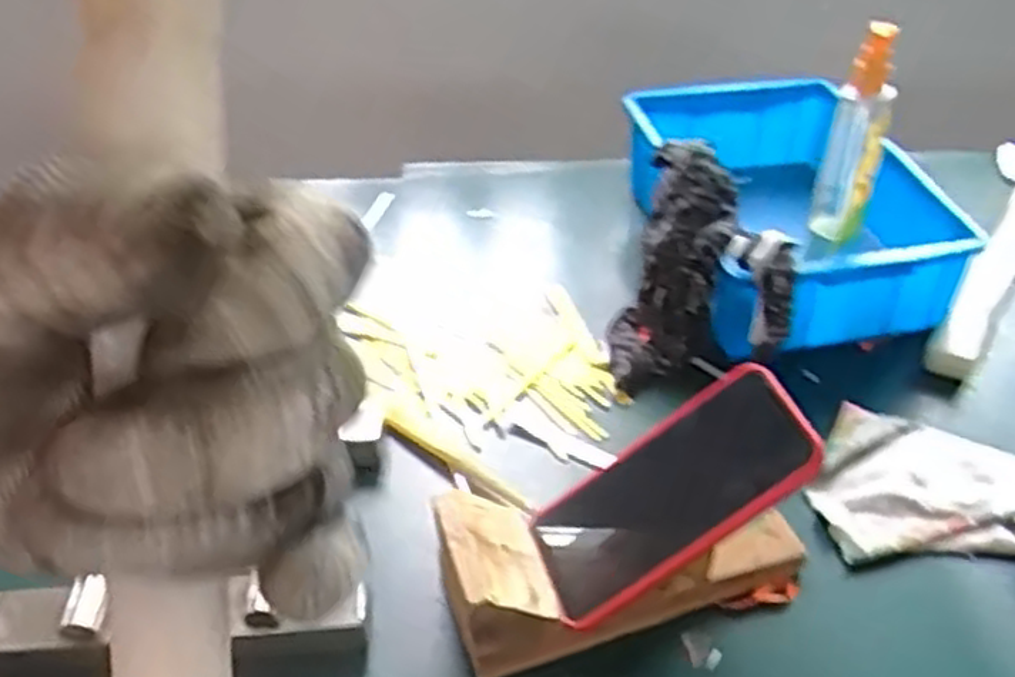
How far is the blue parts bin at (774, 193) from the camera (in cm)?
79.1
